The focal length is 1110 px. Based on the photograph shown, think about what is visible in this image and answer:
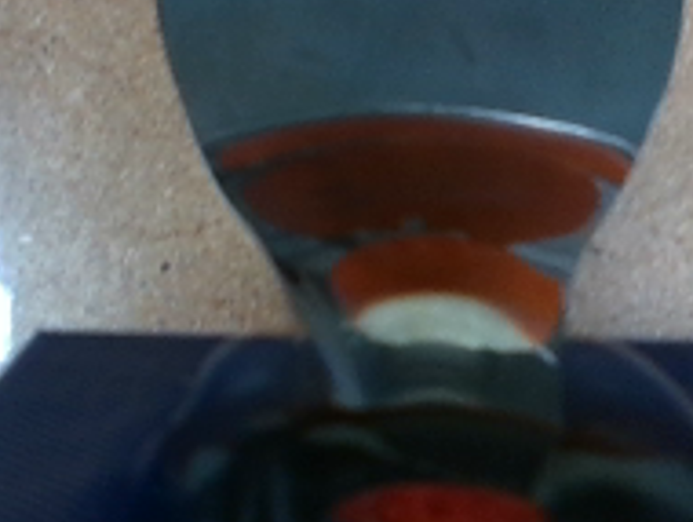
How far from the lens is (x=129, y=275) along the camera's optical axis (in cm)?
20.9

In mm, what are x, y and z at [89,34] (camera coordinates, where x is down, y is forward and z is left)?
(-43, 208, 49)

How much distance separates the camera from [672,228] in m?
0.214

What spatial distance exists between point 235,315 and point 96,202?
0.034 metres

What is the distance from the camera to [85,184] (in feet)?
0.683

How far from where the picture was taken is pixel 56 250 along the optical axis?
0.208m

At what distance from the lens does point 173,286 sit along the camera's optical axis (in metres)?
0.210

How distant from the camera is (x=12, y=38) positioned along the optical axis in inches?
8.15

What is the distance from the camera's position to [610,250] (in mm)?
213

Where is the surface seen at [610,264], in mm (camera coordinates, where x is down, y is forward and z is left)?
(1, 213, -50)

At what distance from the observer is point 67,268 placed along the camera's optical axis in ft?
0.684

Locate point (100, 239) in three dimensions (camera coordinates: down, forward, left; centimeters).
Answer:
(-0.4, 20.9, 4.6)

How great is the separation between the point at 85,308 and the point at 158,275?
1.5cm

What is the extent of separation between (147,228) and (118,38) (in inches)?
1.43

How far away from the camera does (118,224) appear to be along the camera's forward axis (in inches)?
8.22

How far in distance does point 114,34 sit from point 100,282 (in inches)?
1.85
